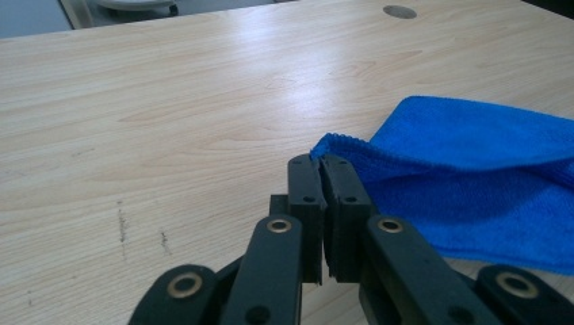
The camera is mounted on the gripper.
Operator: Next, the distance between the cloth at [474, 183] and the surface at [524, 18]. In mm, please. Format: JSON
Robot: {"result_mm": 418}
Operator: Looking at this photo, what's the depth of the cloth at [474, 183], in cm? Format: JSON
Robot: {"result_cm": 19.1}
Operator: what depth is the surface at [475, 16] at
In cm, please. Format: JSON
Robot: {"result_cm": 43.3}
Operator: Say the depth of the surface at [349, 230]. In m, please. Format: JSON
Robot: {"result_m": 0.076}
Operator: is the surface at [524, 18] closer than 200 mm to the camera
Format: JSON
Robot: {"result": false}
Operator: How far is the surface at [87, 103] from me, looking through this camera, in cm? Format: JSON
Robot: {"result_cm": 24.1}
